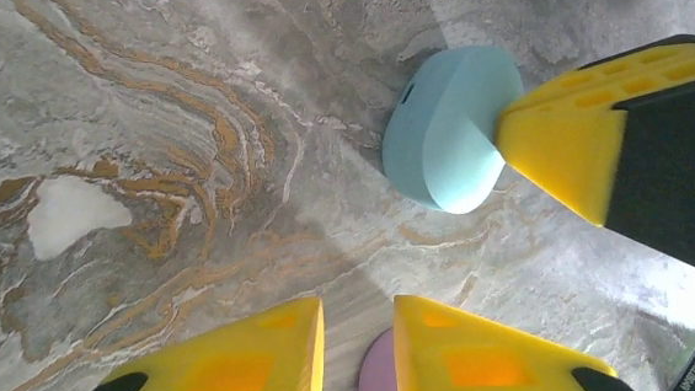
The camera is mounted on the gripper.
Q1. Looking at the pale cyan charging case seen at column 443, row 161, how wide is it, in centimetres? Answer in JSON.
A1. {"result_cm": 3.4}

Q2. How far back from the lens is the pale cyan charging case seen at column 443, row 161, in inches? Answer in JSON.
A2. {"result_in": 6.0}

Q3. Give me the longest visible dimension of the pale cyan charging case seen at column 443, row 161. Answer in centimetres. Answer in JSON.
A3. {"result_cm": 5.4}

